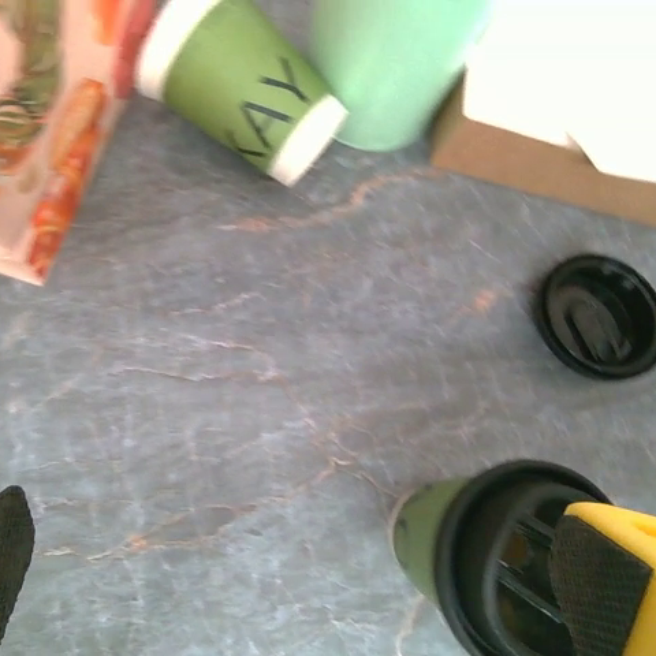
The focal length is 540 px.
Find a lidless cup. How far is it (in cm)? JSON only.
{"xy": [242, 89], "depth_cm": 30.9}
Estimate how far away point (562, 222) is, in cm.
39.4
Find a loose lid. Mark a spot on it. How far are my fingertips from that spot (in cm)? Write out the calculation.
Where the fingertips would meet: at (288, 528), depth ≈ 9.4 cm
Loose lid: at (603, 316), depth ≈ 37.6 cm
Forward = object depth − fingertip depth = 37.6 − 9.4 = 28.2 cm
Right of the fingertips ≈ 22.5 cm
Down from the fingertips ≈ -4.4 cm
Straight-line distance = √(forward² + right² + down²) = √(28.2² + 22.5² + (-4.4)²) = 36.3 cm
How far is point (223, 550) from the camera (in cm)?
31.0
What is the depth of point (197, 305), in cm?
34.3
